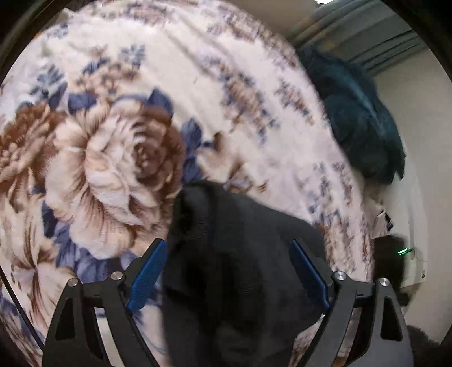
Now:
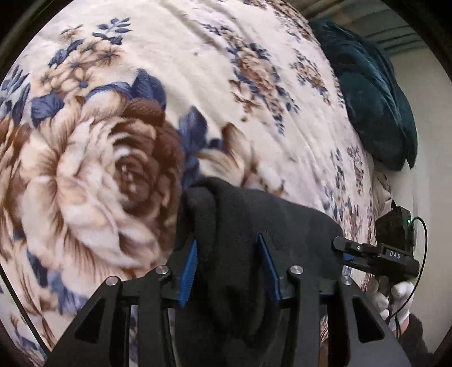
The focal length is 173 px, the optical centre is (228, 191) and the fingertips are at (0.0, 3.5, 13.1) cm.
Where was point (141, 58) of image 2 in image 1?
[154, 79]
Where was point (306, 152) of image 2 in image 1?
[288, 161]
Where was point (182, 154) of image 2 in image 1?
[184, 147]
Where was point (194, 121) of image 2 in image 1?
[192, 128]
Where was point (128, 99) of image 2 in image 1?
[146, 106]
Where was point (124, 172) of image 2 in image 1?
[140, 153]
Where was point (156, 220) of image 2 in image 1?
[160, 191]
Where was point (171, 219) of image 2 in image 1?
[171, 194]
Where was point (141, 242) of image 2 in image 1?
[146, 205]
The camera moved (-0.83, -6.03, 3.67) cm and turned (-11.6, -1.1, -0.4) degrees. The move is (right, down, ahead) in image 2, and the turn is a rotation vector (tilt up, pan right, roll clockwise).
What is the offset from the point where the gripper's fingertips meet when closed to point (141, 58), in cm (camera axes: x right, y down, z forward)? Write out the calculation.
In image 1: (154, 79)
Lens distortion: too large to triangulate
Estimated depth ≈ 13.2 cm
Right of the camera ≈ -9.8 cm
Down from the camera ≈ -15.0 cm
From the fingertips = (right, down, depth) − fingertips = (-9.8, -15.0, 13.2) − (0.0, 3.5, 13.1) = (-9.8, -18.5, 0.1) cm
Would closing now pinch that exact spot? no
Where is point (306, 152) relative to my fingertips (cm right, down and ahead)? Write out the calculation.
In image 1: (288, 161)
Lens distortion: too large to triangulate
Estimated depth ≈ 28.7 cm
Right of the camera ≈ 14.2 cm
Down from the camera ≈ -7.3 cm
From the fingertips = (right, down, depth) − fingertips = (14.2, -7.3, 28.7) − (0.0, 3.5, 13.1) = (14.2, -10.8, 15.6) cm
Would closing now pinch that exact spot? no
